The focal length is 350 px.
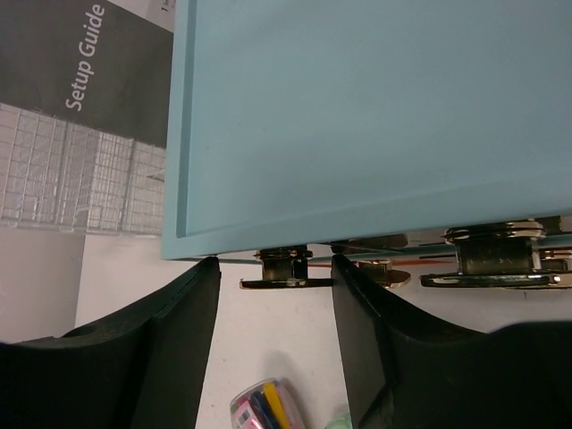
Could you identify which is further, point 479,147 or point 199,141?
point 199,141

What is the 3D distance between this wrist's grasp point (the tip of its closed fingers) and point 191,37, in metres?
0.109

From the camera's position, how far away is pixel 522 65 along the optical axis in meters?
0.065

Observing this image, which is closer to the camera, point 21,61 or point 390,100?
point 390,100

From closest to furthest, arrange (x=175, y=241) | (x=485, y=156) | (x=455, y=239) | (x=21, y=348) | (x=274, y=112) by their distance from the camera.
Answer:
(x=21, y=348), (x=485, y=156), (x=455, y=239), (x=274, y=112), (x=175, y=241)

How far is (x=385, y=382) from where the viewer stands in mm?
64

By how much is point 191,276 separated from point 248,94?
2.63 inches

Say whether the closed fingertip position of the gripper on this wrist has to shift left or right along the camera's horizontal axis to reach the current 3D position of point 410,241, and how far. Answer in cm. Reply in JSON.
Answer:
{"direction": "right", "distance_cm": 4.2}

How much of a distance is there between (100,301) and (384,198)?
24.86 inches

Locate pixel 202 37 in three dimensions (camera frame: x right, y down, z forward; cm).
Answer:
(-3.8, -8.0, 15.6)

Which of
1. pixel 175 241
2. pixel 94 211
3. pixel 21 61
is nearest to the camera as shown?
pixel 175 241

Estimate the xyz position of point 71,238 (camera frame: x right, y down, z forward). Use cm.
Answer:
(-48.3, 4.7, 78.3)

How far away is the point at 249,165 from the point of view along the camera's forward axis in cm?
12.0

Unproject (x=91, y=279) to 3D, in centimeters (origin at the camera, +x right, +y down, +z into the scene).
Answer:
(-35.8, 11.4, 64.0)

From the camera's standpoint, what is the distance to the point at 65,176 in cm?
30.6

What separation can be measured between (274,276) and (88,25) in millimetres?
212

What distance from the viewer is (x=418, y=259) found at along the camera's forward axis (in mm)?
220

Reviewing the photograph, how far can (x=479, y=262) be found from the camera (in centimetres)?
9.1

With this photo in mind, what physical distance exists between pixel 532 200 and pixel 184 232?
0.119 meters

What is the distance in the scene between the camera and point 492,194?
65 millimetres

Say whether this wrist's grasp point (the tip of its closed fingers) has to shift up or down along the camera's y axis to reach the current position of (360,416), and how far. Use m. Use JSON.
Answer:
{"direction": "down", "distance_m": 0.031}

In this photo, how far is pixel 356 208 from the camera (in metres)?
0.086

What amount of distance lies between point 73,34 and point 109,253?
0.441 metres

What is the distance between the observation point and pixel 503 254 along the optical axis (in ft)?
0.287

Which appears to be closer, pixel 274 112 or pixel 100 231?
pixel 274 112

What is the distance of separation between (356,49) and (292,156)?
0.111ft

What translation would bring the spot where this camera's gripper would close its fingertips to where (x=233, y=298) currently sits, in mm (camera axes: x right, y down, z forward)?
(-48, 60, 199)
